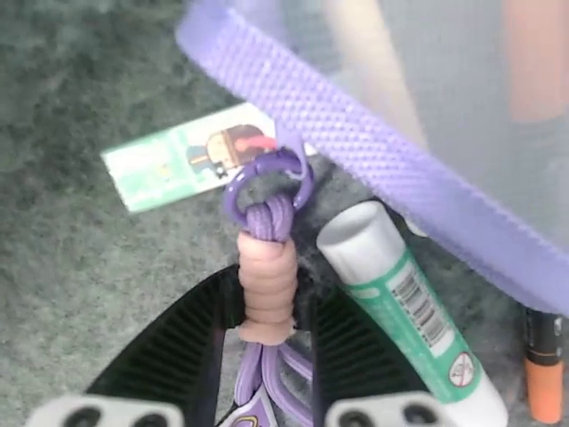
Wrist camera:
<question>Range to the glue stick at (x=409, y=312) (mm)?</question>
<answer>101 mm.</answer>
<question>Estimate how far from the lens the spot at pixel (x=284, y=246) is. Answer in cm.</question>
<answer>10.4 cm.</answer>
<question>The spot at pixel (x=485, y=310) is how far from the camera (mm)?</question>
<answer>123 mm.</answer>
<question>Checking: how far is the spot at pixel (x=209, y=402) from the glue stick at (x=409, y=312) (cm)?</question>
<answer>5.2 cm.</answer>
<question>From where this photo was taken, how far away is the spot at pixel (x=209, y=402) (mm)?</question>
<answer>89 mm.</answer>
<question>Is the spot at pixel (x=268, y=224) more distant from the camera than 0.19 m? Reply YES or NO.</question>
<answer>NO.</answer>
